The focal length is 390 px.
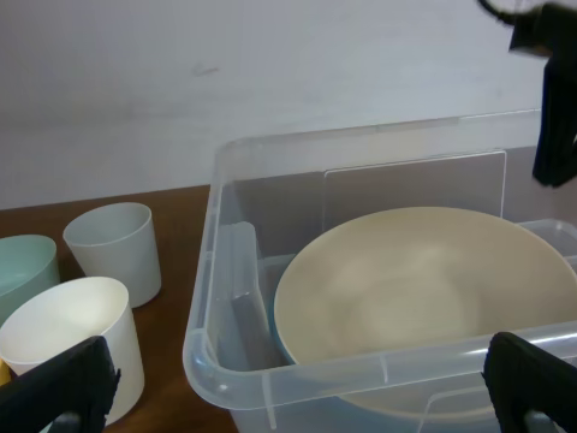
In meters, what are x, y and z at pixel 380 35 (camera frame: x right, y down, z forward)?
(0.132, -0.259, 0.553)

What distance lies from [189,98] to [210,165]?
0.350 ft

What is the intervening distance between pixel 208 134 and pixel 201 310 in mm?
467

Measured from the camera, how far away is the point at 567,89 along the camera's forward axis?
0.741 feet

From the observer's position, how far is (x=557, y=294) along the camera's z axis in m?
0.260

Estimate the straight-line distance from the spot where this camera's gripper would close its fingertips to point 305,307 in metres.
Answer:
0.204

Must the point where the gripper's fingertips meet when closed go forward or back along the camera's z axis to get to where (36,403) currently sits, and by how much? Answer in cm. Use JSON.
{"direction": "back", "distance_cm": 2.5}

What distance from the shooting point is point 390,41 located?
0.558 m

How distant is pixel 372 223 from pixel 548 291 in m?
0.146

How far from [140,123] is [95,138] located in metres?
0.072

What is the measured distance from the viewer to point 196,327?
0.540 feet

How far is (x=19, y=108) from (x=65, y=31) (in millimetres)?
132

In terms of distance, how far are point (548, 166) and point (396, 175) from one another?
0.510 ft

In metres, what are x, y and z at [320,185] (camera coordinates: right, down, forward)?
(0.032, -0.030, 0.388)

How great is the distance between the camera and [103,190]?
2.073 feet

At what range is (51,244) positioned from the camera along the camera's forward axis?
1.372 ft

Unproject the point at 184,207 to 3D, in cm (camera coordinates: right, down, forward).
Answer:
(-15.1, -1.3, 57.5)

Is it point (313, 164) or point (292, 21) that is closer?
point (313, 164)

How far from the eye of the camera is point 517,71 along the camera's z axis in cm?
59.1

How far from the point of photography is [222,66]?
1.832ft

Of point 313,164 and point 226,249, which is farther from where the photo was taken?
point 313,164

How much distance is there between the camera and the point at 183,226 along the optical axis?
1.719ft

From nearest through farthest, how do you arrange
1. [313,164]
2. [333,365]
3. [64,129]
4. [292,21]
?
[333,365], [313,164], [292,21], [64,129]

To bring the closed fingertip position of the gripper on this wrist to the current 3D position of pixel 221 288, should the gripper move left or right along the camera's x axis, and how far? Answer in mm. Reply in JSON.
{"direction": "left", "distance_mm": 39}

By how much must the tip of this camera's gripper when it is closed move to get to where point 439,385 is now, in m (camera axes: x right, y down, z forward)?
(0.067, 0.044, 0.081)

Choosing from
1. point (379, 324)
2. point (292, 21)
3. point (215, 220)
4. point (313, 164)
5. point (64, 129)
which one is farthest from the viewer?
point (64, 129)

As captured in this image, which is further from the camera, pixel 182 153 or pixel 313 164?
pixel 182 153
